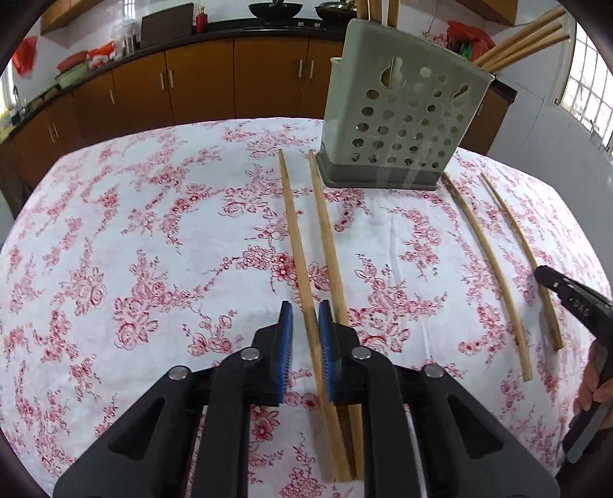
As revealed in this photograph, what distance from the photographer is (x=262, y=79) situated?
3.275 ft

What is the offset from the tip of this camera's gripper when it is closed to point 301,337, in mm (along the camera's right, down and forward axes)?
(-2, 13, -8)

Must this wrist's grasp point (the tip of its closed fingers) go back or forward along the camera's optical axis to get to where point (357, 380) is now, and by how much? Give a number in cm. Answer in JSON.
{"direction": "back", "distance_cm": 6.2}

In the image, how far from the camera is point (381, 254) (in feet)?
0.531

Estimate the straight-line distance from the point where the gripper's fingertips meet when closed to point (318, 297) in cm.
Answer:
1.3

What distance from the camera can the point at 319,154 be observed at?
221mm

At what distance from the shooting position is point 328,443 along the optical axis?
0.287 ft

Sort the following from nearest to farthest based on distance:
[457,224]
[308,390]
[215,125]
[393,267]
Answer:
[308,390] < [393,267] < [457,224] < [215,125]

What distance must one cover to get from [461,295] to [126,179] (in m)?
0.326

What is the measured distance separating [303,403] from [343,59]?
0.210m

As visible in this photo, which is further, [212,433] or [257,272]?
[257,272]

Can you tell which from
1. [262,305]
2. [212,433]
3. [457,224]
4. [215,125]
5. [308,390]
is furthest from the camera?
[215,125]

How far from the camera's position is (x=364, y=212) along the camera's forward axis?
186mm

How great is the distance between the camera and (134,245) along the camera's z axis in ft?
0.474

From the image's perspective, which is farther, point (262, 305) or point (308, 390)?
point (262, 305)

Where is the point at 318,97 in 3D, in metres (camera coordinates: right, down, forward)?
(0.071, -0.838, 1.118)

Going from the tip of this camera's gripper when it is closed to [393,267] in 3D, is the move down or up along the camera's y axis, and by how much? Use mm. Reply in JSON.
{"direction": "up", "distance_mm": 22}

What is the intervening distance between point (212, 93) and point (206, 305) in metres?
1.324

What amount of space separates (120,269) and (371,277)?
0.177 m

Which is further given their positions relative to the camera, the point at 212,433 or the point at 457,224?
the point at 457,224

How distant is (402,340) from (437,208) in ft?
0.468

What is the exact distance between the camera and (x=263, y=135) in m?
0.245

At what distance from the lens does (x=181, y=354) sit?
107 millimetres

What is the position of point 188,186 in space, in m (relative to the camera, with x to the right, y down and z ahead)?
(-0.104, -0.055, 0.186)

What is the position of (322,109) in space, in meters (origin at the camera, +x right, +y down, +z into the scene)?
(0.095, -0.796, 1.182)

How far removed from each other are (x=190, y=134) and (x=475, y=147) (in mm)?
1976

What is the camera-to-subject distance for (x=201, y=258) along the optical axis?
14.6cm
